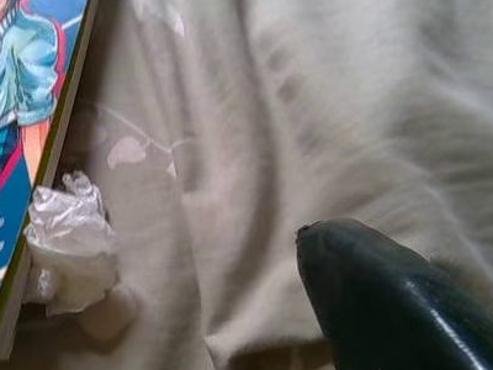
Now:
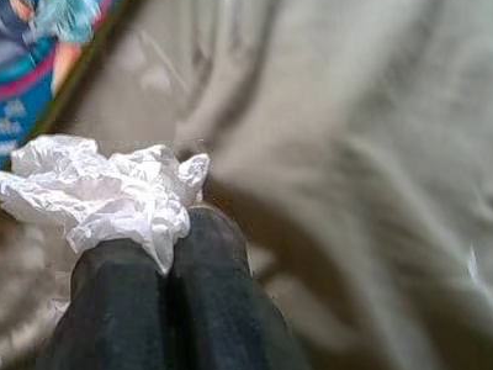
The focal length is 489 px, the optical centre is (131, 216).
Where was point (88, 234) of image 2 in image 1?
moved
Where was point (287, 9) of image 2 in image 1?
[261, 20]
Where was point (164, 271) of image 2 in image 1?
moved
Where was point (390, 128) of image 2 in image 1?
[446, 118]
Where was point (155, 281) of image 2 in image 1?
on the gripper
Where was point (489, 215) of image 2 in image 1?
out of view
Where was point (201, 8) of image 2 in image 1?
[158, 51]
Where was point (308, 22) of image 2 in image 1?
[292, 27]
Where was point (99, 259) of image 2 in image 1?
on the gripper
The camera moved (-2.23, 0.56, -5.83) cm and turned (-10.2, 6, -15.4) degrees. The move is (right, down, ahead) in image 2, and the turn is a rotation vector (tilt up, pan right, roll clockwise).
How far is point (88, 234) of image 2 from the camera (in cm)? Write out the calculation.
Match in image 1: it moved, so can't triangulate
Depth: about 8.2 cm
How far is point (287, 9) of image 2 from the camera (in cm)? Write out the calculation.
Match in image 1: (261, 20)
Lens distortion: small
Corrected for the turn = (261, 20) rotated by (10.2, -6, 15.4) degrees = (278, -42)
Disparity in y = -42 - 9 = -51 px
Pixels from centre = -42 - 216 = -258 px
Depth = (focal length * move down - pixels from centre * move ahead) / disparity = (489 * 0.56 - (-258) * (-5.83)) / (-51) = (273.84 - 1504.14) / (-51) = -1230.3 / (-51) = 24.1 cm
